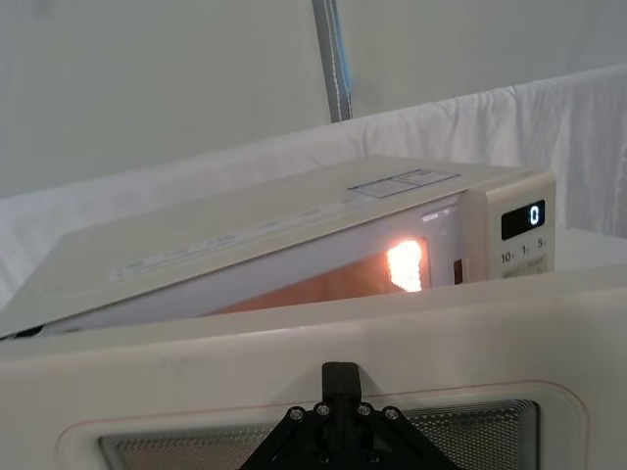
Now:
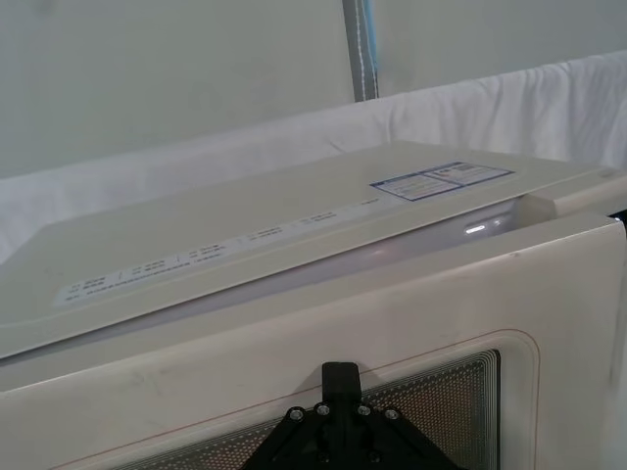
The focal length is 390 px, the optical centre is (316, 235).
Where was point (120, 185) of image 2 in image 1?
[127, 198]
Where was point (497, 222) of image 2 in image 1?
[446, 212]
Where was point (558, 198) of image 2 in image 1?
[489, 191]
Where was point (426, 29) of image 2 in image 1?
[392, 58]
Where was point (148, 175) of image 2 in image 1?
[152, 189]
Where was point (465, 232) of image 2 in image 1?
[423, 220]
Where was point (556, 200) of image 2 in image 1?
[487, 192]
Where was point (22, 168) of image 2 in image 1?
[25, 188]
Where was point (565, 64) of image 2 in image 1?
[512, 88]
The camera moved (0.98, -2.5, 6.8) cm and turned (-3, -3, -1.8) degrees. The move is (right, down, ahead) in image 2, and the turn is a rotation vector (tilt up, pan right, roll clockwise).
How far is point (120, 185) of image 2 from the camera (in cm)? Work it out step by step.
Match in image 1: (127, 198)
Lens distortion: small
Corrected for the turn = (127, 198) rotated by (3, 3, 1.8) degrees = (152, 173)
Shift in x = 152 - 120 = 32 px
Pixels from centre = 152 - 316 = -164 px
Depth = (focal length * move right - pixels from centre * move ahead) / shift = (390 * 0.98 - (-164) * 6.8) / 32 = (382.2 - (-1115.2)) / 32 = 1497.4 / 32 = 46.8 cm
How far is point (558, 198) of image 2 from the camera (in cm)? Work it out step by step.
Match in image 1: (489, 191)
Lens distortion: small
Corrected for the turn = (489, 191) rotated by (3, 3, 1.8) degrees = (517, 175)
Shift in x = 517 - 558 = -41 px
Pixels from centre = 517 - 316 = 201 px
Depth = (focal length * move right - pixels from centre * move ahead) / shift = (390 * 0.98 - 201 * 6.8) / (-41) = (382.2 - 1366.8) / (-41) = -984.6 / (-41) = 24.0 cm
